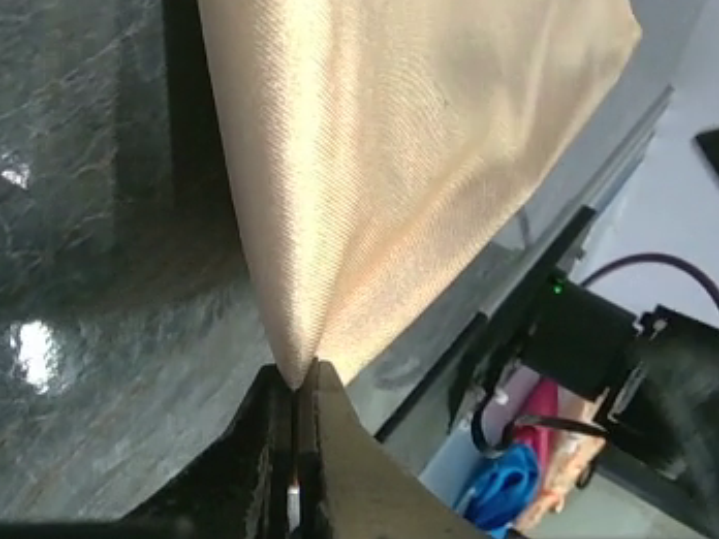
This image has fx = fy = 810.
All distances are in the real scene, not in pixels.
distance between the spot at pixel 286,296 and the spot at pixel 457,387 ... 33 centimeters
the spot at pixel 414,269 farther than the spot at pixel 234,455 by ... 10 centimeters
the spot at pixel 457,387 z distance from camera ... 45 centimeters
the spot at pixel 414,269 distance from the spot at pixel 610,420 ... 34 centimeters
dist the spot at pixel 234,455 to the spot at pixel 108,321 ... 5 centimeters
